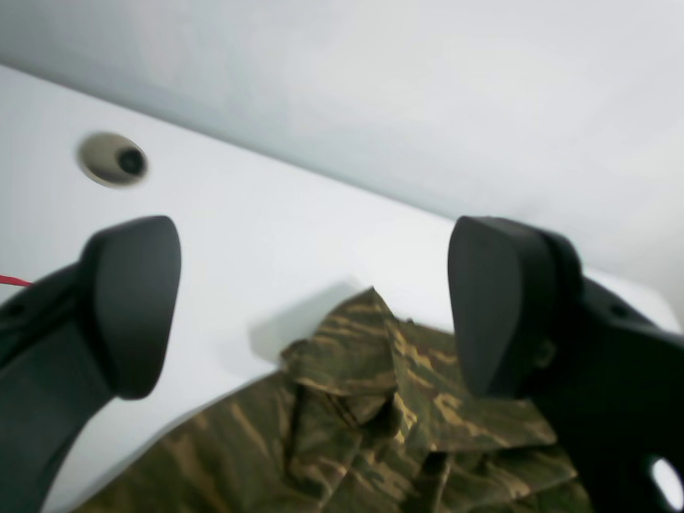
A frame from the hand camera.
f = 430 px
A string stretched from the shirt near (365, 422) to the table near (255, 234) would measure 24 centimetres.
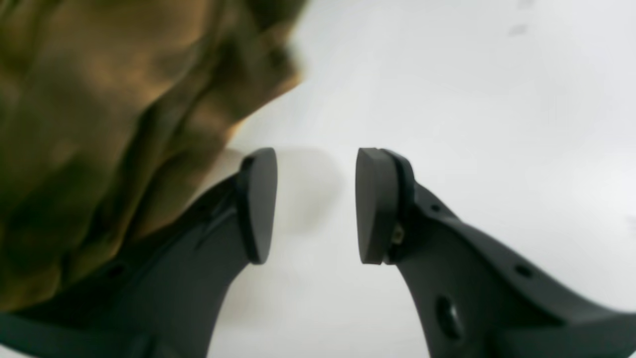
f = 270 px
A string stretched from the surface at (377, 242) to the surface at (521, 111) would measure 10 centimetres.
